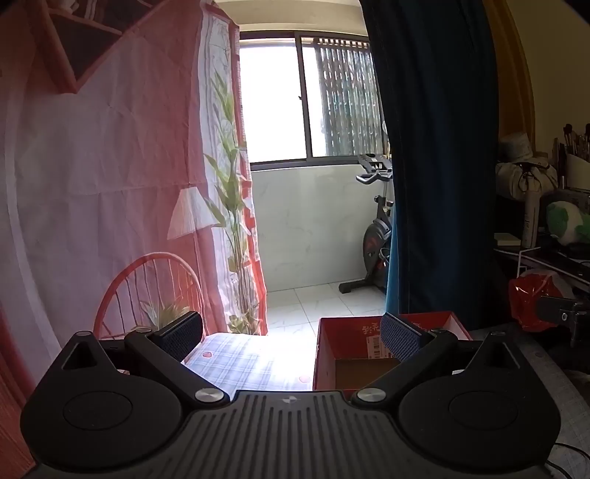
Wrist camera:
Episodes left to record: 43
[request] What depth does the camera see the surface at 316,266 at, in mm?
[reply] Approx. 2372mm
[request] Give me the range from the camera to the surface at 166,39. [mm]
[reply] Approx. 517mm
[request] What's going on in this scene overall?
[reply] A black two-fingered gripper is held open over a surface with a checked cover, where an open box sits. Behind it, a pink printed curtain and a dark curtain frame a bright tiled space with a window and an exercise machine. The right side is dim and cluttered with assorted belongings.
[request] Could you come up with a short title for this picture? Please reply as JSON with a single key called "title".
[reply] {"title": "A Bright Window Between Two Curtains"}
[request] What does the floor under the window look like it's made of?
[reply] It looks like pale, glossy ceramic tile.
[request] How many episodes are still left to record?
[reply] 43 episodes
[request] What's the depth of the point at 240,361 in this frame, in mm?
[reply] Approx. 653mm
[request] What's the z-distance of the surface at 431,308 from the camera, in mm?
[reply] Approx. 687mm
